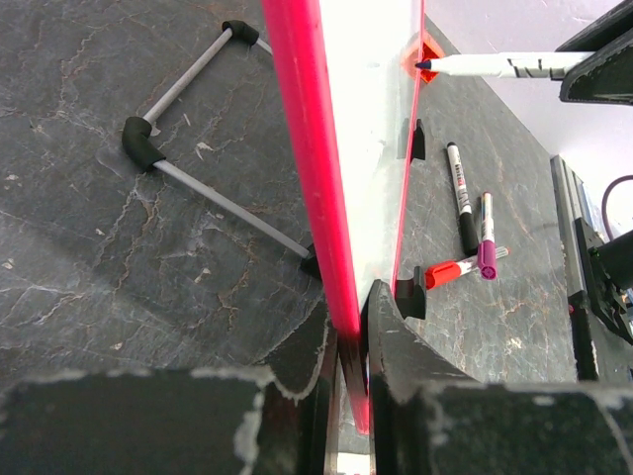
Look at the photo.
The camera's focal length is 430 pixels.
ok so point (421, 232) and point (454, 194), which one is further away from the camera in this shot
point (454, 194)
Which is further off, point (416, 259) or point (437, 128)?
point (437, 128)
Of point (587, 140) and point (392, 366), which one is farther from the camera?
point (587, 140)
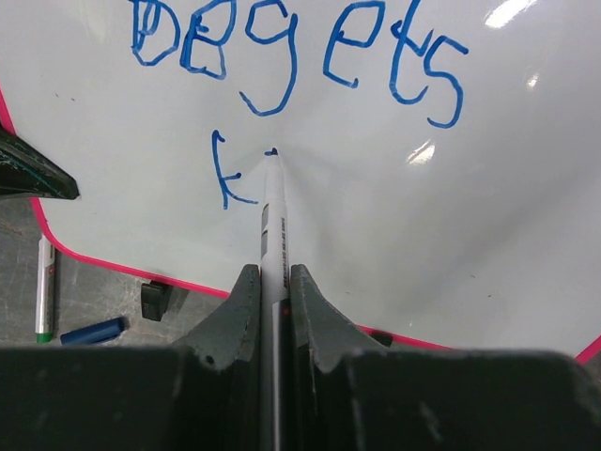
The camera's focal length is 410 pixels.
ok so point (213, 84) and point (335, 294), which one is further away from the camera in this shot
point (335, 294)
Which is further off, point (254, 175) or point (81, 279)?
point (81, 279)
Of point (429, 209) and point (489, 19), which one is farther from the camera?
point (429, 209)
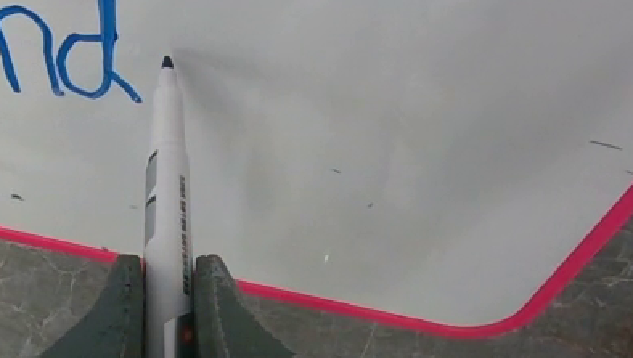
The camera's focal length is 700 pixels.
ok so point (69, 20) and point (534, 159), which one is further away from the camera in this shot
point (534, 159)
Which is further off, point (529, 246) or point (505, 73)?
point (529, 246)
Of point (16, 142) and point (89, 273), which one is farther from the camera?
point (89, 273)
